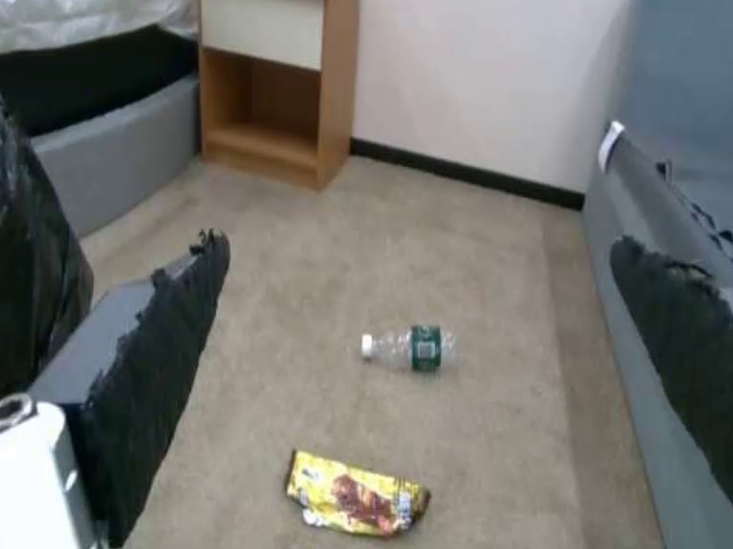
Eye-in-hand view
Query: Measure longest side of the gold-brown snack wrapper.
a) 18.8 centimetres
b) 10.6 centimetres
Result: a) 18.8 centimetres
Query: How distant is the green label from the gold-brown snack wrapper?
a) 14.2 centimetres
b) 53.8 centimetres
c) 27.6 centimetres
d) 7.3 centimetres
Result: c) 27.6 centimetres
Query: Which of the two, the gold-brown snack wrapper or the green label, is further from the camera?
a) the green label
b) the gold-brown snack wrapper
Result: a) the green label
